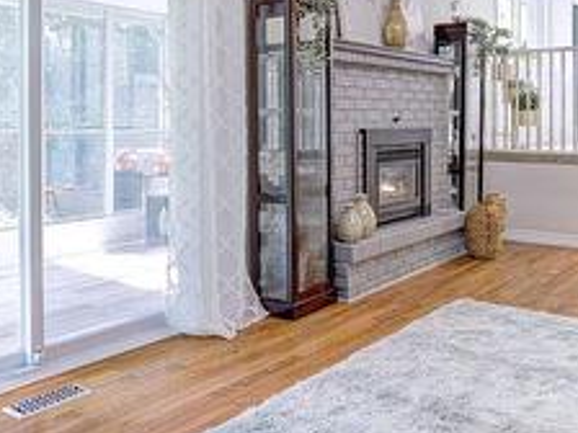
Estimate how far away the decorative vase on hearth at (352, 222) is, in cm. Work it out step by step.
Edge pixels: (352, 202), (352, 242)
True span ≈ 26.6 cm
Span in the image = 242 − 202 = 40 px
Focal length ≈ 680 px
Depth = focal length × true span / span in the image = 680 × 26.6 / 40 = 452.2 cm
